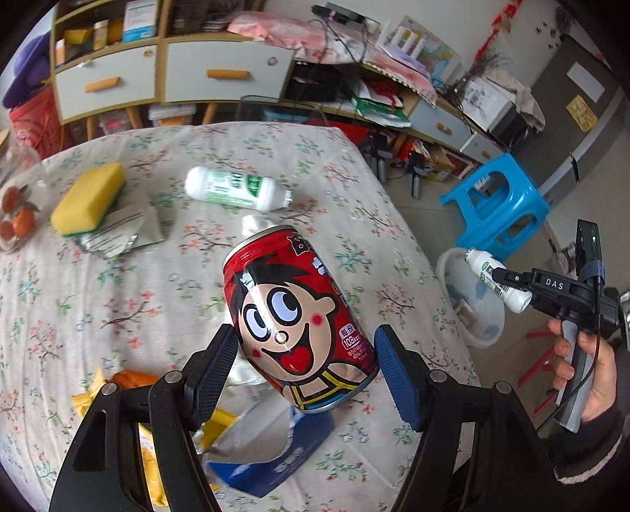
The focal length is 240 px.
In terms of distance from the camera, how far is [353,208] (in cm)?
32.5

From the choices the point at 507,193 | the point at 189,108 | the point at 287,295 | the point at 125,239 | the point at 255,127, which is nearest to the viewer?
the point at 287,295

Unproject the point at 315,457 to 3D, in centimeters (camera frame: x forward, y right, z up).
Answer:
(16.3, 0.7, -16.9)

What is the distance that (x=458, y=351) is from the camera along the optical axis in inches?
10.45

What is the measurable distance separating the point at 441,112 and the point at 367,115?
0.398 meters

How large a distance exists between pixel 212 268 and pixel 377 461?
25.4cm

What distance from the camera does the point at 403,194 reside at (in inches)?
38.88

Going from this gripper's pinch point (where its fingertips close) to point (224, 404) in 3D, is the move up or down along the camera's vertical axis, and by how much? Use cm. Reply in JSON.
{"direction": "down", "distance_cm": 8.1}

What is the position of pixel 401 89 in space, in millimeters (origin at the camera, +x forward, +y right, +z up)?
(803, 415, 776)

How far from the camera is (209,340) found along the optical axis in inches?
7.49

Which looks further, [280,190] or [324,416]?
[280,190]

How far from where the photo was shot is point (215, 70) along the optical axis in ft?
1.619

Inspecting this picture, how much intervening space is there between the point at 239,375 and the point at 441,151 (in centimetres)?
147.0

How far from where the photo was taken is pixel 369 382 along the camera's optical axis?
0.098 m

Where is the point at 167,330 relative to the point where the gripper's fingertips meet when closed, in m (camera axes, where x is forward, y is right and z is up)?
(0.049, -0.123, -0.023)

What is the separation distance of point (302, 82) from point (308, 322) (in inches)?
32.26

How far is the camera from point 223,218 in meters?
0.252

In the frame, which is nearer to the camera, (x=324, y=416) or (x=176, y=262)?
(x=324, y=416)

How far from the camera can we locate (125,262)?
18.9cm

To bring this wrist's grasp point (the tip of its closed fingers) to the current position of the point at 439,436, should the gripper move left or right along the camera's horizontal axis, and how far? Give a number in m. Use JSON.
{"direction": "right", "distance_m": 0.035}

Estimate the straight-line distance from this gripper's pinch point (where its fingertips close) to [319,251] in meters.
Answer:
0.150

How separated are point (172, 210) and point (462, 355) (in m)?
0.407

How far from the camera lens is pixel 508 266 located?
1.130 metres

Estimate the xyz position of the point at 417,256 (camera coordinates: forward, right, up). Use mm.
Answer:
(325, 158, 13)

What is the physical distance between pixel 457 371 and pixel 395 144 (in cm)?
107.3

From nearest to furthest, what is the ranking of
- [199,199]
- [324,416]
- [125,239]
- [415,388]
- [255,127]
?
[415,388] < [324,416] < [125,239] < [199,199] < [255,127]

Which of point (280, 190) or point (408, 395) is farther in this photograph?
point (280, 190)
